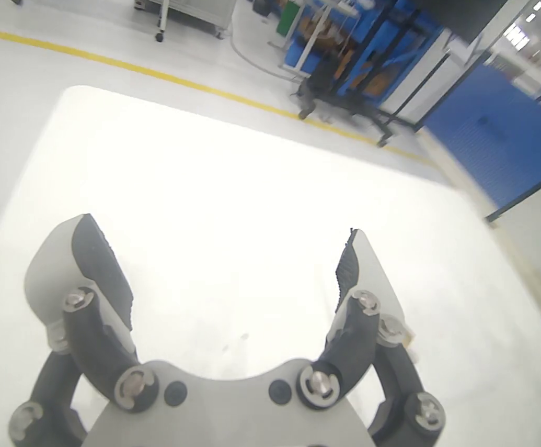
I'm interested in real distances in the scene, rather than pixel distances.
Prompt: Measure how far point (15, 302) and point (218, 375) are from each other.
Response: about 172 mm

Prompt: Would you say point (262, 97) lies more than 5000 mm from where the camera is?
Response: no

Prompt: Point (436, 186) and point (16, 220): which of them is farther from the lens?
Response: point (436, 186)

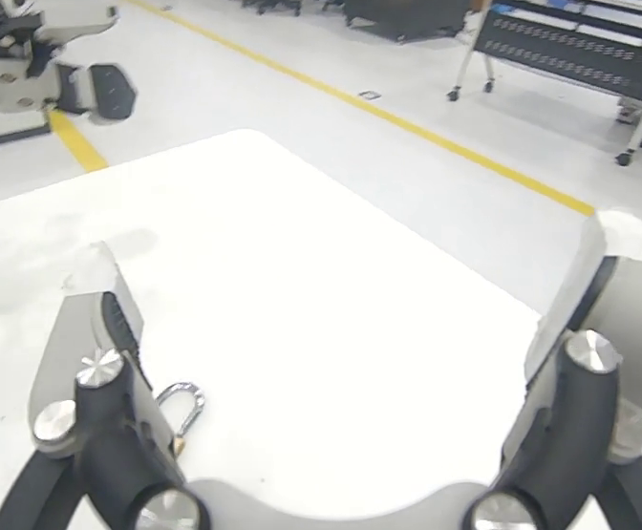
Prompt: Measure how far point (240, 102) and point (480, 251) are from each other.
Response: about 1657 mm

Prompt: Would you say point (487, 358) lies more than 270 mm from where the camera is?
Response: yes

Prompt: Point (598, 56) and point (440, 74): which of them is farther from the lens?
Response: point (440, 74)

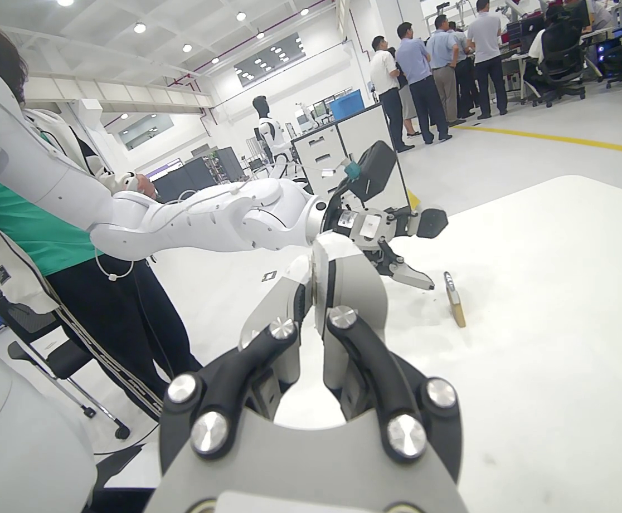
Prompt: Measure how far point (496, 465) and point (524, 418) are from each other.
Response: about 49 mm

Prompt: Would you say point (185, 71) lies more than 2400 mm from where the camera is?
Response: yes

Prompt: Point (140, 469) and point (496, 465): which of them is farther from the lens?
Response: point (140, 469)

